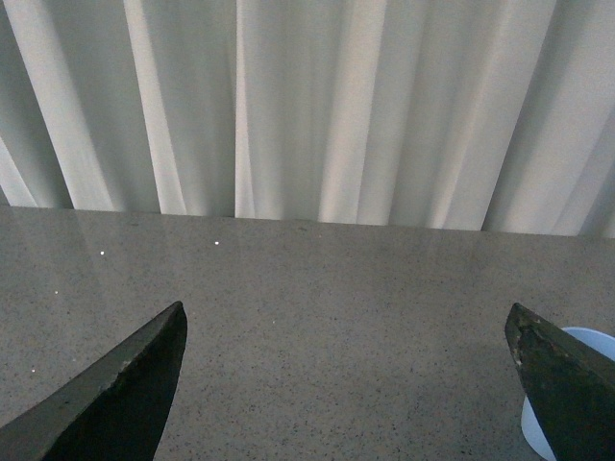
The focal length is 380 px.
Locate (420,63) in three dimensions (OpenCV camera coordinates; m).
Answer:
(0.158, -0.241, 0.533)

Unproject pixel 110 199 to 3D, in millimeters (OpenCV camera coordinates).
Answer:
(-345, -65, 668)

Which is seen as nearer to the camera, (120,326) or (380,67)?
(120,326)

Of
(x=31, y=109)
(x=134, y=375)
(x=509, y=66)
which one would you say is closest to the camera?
(x=134, y=375)

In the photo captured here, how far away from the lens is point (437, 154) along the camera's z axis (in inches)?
24.17

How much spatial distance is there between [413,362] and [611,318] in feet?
0.933

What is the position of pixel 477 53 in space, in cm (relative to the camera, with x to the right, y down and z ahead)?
(23.2, -24.9, 51.8)

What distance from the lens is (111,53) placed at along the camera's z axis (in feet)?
1.816

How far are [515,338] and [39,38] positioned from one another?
65.4 centimetres

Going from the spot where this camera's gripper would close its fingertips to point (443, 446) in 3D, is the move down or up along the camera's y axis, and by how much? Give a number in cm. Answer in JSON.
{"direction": "down", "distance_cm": 16.2}

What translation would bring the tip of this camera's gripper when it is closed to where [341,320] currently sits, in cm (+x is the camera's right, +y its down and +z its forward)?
(3.3, 8.1, 36.6)

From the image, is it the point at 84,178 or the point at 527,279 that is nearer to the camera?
the point at 527,279

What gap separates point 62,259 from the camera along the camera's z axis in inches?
22.24

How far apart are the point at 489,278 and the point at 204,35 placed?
53.4 centimetres

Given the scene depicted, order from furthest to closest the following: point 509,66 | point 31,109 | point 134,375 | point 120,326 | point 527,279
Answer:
point 31,109, point 527,279, point 509,66, point 120,326, point 134,375

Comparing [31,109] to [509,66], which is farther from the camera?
[31,109]

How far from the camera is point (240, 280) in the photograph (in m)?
0.529

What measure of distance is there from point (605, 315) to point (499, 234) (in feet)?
0.676

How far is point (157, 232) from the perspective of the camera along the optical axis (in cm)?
63.4

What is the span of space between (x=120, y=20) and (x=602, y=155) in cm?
72.8

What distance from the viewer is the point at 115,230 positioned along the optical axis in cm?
64.2

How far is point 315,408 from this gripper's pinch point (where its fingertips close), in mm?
296

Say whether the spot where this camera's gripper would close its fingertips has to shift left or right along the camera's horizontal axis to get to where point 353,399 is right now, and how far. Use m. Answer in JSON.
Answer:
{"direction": "right", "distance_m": 0.036}

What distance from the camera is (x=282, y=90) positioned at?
1.824 ft

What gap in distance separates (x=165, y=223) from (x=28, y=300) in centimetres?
23.5

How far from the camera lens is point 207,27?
532mm

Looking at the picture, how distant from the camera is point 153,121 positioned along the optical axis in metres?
0.569
